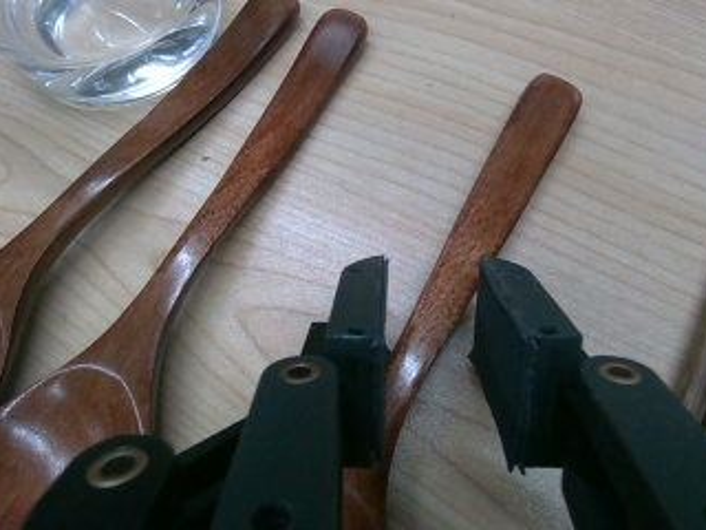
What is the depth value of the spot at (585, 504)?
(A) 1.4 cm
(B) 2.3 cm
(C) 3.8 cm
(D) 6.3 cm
D

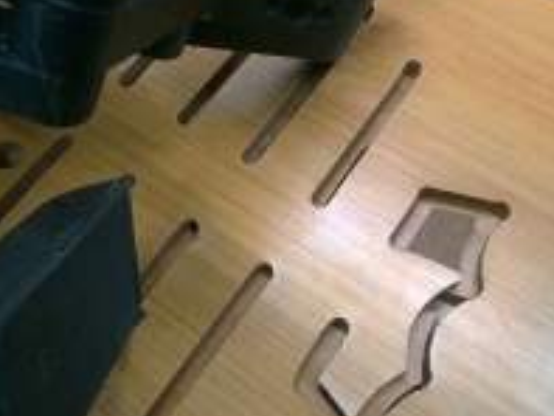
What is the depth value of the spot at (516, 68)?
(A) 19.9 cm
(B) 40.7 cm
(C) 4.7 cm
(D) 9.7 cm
D

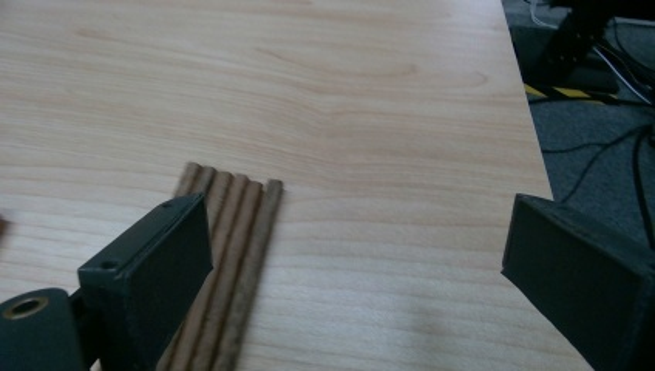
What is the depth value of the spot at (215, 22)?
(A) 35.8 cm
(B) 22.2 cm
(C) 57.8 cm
B

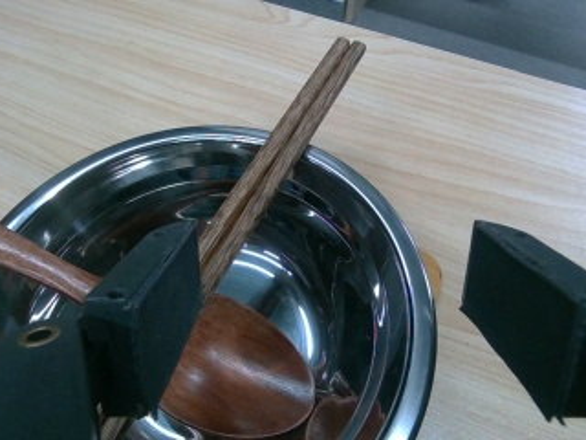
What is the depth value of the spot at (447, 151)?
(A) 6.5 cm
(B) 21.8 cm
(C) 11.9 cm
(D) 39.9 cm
B

